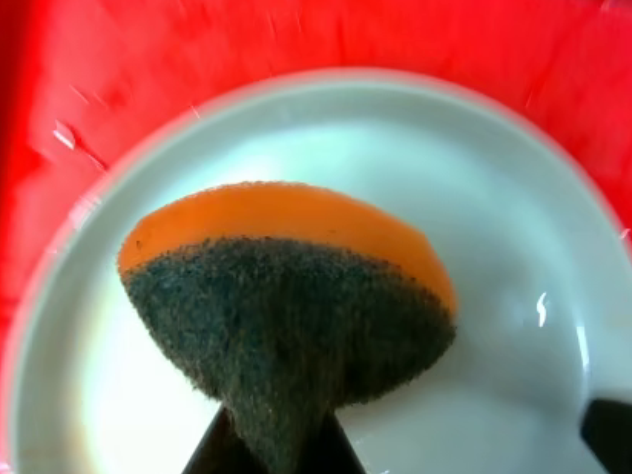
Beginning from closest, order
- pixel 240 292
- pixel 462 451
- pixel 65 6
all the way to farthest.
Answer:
pixel 240 292, pixel 65 6, pixel 462 451

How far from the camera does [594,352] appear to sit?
17.6 centimetres

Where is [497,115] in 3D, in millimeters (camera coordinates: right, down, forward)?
(58, -39, 163)

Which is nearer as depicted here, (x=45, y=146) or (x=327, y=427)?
(x=327, y=427)

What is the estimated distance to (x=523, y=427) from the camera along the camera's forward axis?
17.0cm

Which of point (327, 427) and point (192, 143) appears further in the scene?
point (192, 143)

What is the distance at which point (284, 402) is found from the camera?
70 mm

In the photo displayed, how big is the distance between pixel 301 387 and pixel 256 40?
0.109 metres

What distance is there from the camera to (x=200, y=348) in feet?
0.240

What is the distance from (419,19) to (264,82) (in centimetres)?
5.3

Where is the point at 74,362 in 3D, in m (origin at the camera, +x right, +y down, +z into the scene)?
(-0.069, 0.036, 0.137)

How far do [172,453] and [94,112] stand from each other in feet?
0.327

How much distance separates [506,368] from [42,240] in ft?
0.492

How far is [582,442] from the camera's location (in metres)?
0.174

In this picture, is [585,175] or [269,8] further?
[585,175]

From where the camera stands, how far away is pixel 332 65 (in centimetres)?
15.2

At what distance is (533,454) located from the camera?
0.560 feet

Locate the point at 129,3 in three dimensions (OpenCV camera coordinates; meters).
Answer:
(-0.053, -0.066, 0.137)

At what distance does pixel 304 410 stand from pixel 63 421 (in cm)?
9.9

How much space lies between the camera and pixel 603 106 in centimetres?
17.5

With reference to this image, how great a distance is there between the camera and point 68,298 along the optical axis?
0.136 metres

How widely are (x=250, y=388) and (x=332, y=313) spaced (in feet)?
0.053

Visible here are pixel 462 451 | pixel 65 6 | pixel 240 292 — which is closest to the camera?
pixel 240 292
